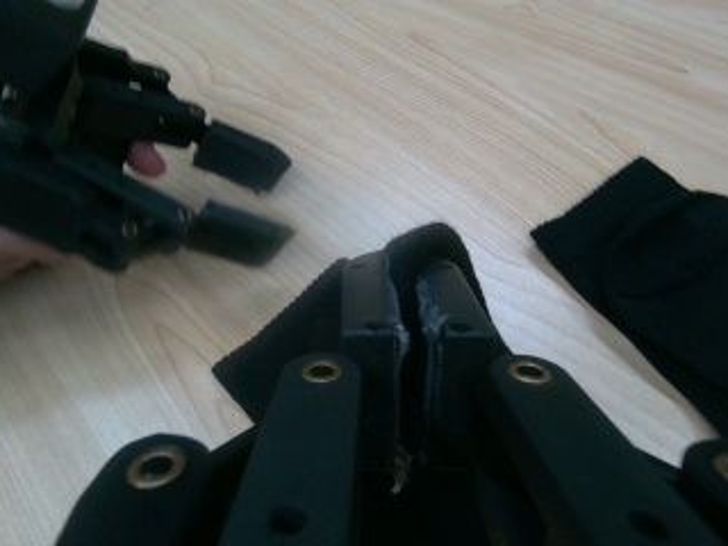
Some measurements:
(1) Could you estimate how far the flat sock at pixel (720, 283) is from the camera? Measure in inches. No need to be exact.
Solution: approx. 7 inches
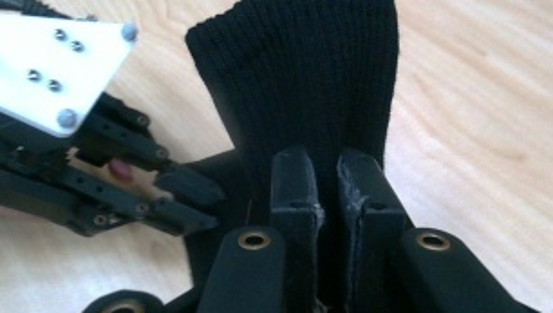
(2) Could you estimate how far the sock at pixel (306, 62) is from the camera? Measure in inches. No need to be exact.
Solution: approx. 4 inches
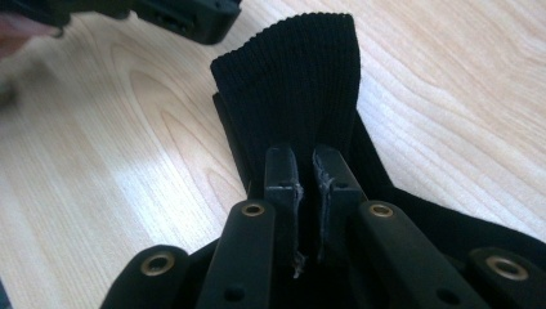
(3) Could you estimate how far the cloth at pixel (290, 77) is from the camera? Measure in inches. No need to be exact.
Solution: approx. 5 inches
